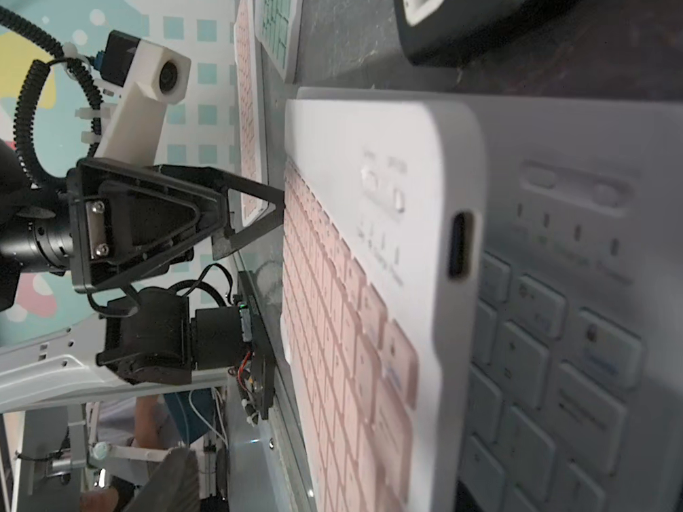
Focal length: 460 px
1. Which way and how far, horizontally and vertically, to line the fingers up with the pink-keyed keypad at 358,362 in inches?
Right 0.5 in and up 0.5 in.
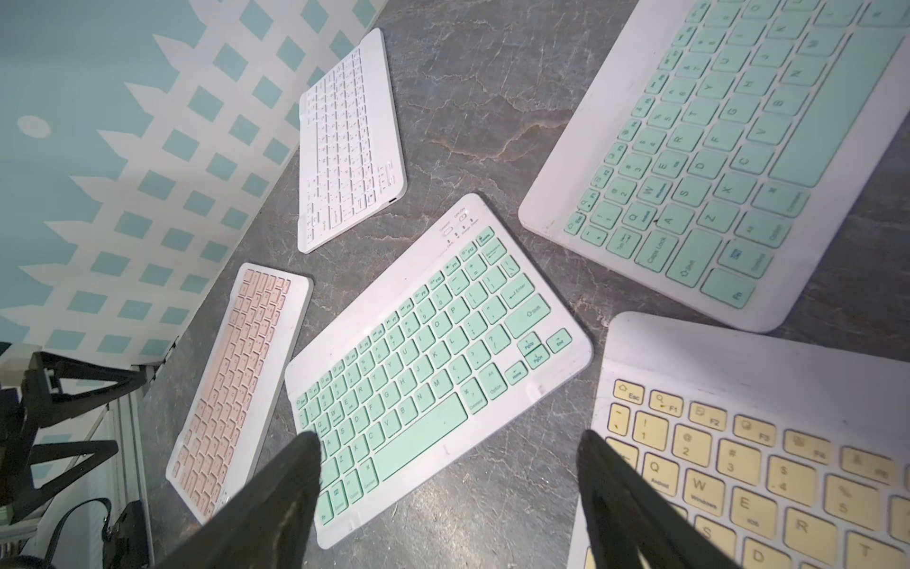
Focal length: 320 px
2. Which way and how far, horizontally and vertically, to line the fingers up with the yellow keypad at 753,510?
(a) right 5.3 in and up 2.4 in
(b) left 5.3 in and down 2.4 in
(c) left 5.3 in and up 2.4 in
(d) right 5.3 in and down 2.4 in
d
